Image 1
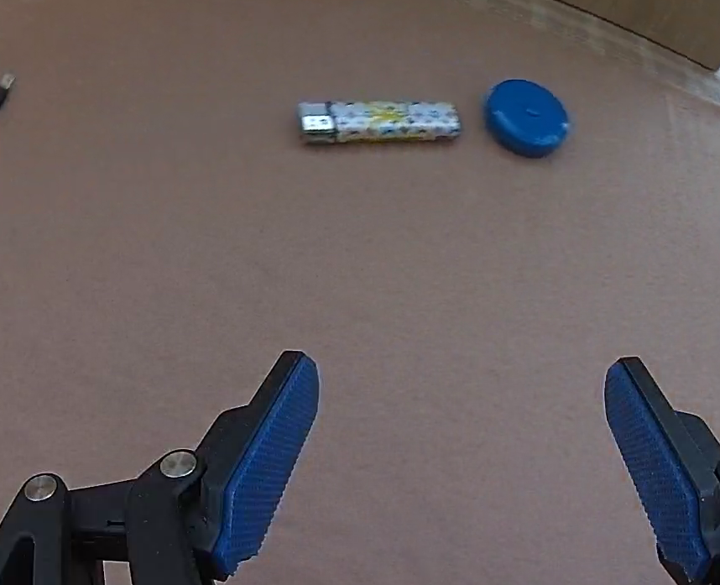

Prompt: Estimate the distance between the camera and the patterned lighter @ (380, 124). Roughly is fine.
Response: approximately 10 inches

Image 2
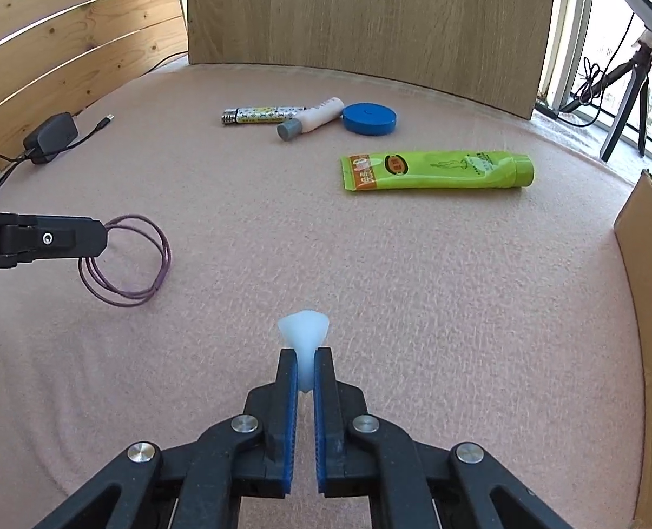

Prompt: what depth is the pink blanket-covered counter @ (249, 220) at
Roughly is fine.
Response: approximately 8 inches

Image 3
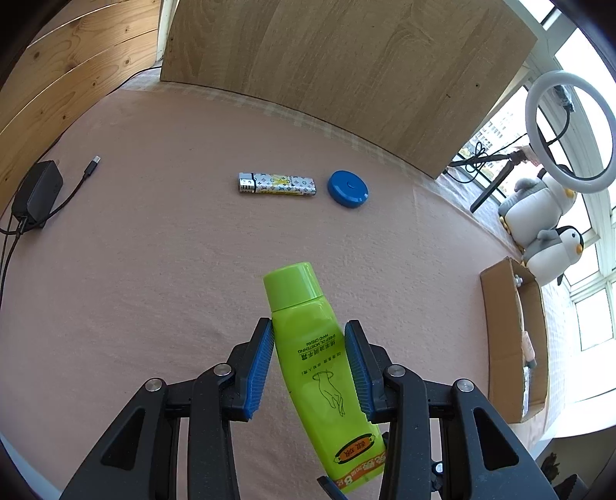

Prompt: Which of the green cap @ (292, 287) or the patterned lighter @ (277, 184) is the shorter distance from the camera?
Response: the green cap

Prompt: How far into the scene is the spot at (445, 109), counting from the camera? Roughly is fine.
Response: approximately 12 inches

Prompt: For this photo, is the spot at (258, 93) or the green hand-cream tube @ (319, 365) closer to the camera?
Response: the green hand-cream tube @ (319, 365)

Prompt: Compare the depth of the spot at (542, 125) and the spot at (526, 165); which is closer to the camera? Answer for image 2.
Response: the spot at (526, 165)

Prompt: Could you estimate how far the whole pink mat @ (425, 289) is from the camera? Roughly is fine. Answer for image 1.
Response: approximately 9 inches

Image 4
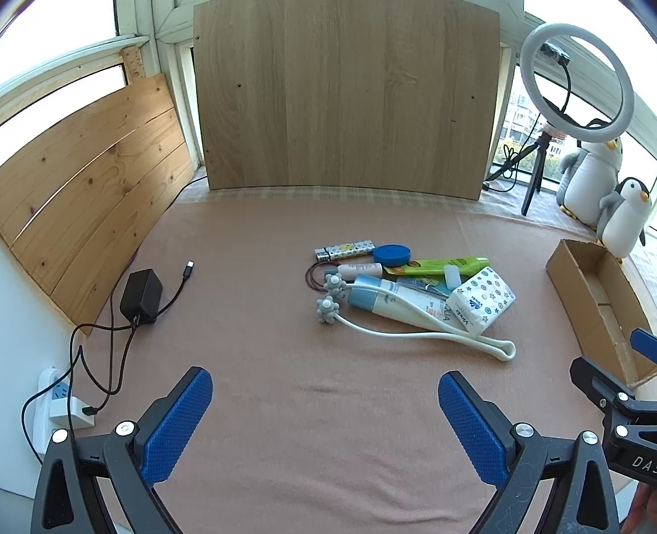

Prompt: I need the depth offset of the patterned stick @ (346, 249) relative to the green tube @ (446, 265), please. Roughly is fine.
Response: approximately 2 inches

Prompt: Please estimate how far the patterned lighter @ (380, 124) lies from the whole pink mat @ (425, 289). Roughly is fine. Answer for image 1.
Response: approximately 4 inches

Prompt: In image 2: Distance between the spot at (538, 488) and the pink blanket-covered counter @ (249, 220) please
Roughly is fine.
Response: approximately 9 inches

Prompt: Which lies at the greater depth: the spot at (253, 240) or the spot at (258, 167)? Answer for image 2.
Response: the spot at (258, 167)

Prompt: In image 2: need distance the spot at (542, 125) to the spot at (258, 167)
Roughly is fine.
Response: approximately 14 inches

